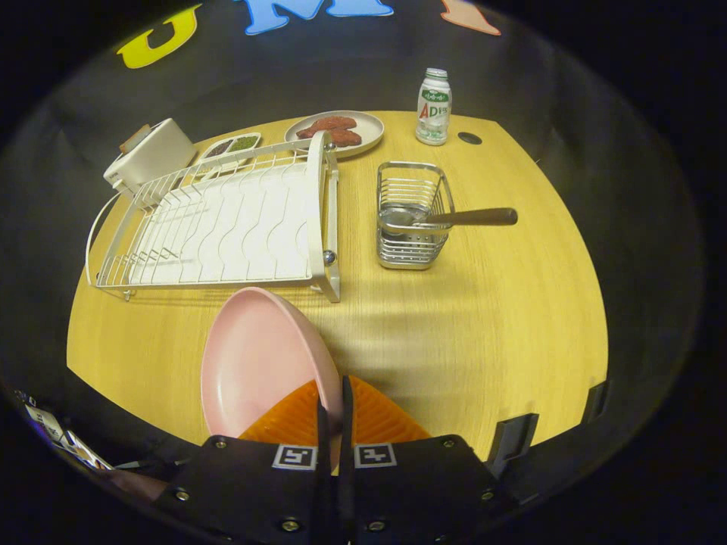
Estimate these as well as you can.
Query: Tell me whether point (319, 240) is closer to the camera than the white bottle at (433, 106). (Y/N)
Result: Y
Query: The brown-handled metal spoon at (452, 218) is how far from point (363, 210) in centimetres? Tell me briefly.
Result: Around 16.4 centimetres, point to point.
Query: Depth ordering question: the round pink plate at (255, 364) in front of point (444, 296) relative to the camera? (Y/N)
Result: Y
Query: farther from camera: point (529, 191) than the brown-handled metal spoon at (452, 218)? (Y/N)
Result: Y
